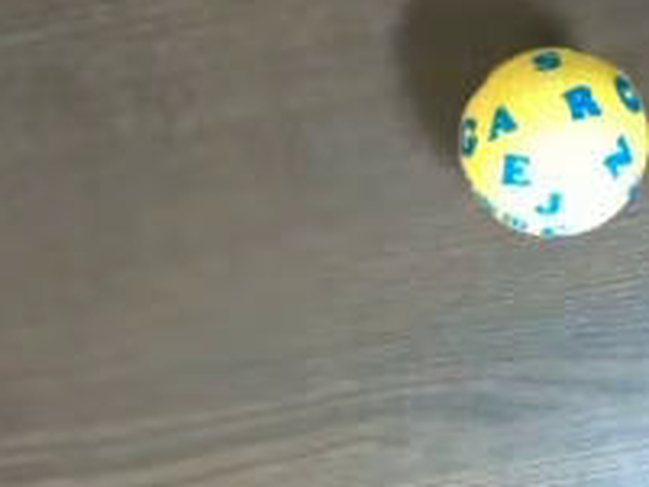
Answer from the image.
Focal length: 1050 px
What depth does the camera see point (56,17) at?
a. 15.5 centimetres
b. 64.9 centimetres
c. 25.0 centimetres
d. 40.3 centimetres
d.
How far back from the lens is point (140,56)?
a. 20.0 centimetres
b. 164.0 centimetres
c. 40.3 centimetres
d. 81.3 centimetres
c.
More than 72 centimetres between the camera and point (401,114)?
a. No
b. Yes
a.
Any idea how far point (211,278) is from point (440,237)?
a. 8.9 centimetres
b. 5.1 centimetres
a.
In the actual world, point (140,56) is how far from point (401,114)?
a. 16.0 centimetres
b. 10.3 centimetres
b.
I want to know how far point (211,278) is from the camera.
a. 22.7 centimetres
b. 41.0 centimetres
b.
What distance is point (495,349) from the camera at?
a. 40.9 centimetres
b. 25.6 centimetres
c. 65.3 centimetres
a.
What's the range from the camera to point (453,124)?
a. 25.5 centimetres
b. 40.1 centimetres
b.
